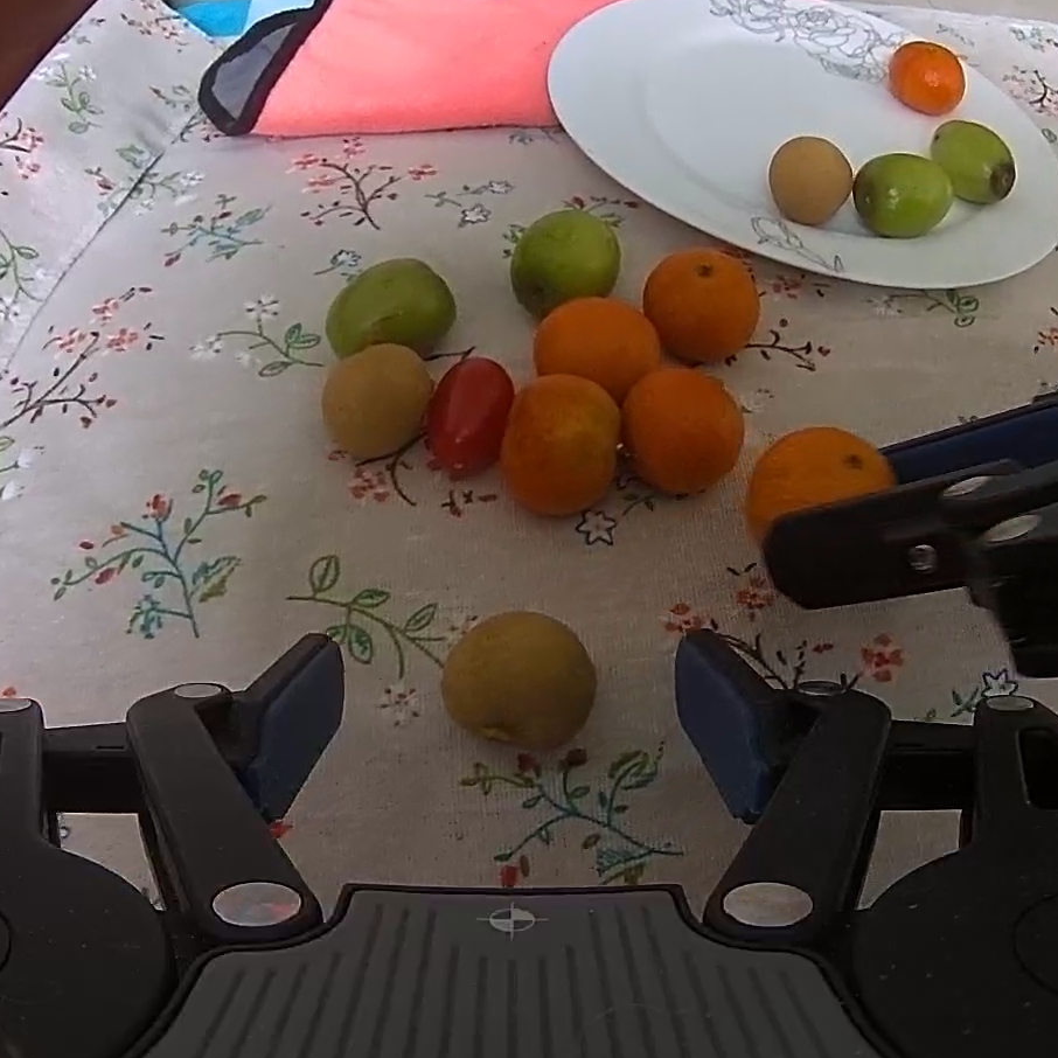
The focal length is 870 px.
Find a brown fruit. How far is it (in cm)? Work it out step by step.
Position in the image: (519, 680)
Edge pixels: (446, 657), (594, 701)
Span in the image = √((594 − 446)² + (701 − 657)²) = 154 px
True span ≈ 3.0 cm
Depth = focal length × true span / span in the image = 870 × 3.0 / 154 = 16.9 cm
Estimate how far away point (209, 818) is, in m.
0.073
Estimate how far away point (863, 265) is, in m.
0.245
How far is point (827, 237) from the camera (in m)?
0.257
